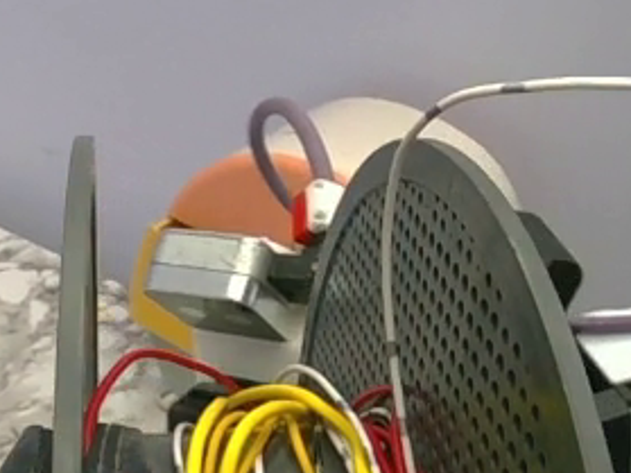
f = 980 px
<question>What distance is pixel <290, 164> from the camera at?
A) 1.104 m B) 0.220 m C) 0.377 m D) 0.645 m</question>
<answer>D)</answer>
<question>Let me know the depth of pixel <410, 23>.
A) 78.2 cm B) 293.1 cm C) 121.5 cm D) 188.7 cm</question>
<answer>A)</answer>
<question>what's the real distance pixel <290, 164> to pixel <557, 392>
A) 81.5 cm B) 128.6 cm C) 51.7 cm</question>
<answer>C)</answer>
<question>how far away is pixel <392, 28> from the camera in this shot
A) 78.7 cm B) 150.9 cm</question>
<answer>A)</answer>
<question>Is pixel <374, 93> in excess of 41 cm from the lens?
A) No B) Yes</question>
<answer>B)</answer>
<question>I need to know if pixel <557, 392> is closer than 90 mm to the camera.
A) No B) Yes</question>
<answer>A)</answer>
